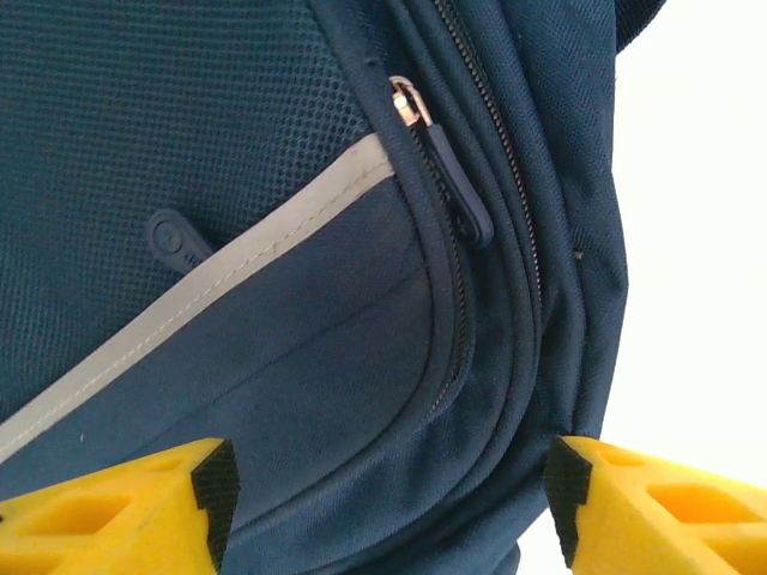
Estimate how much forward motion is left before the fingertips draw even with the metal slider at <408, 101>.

3.7 cm

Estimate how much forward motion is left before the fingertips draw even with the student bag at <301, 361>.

2.5 cm

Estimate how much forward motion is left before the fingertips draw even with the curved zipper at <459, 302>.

2.2 cm

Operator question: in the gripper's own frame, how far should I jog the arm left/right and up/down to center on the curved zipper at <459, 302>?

Right by 1.5 cm / up by 2.4 cm

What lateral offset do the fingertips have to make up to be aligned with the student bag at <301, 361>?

Left by 2.2 cm

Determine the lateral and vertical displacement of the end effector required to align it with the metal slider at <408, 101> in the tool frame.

Right by 0.3 cm / up by 6.4 cm

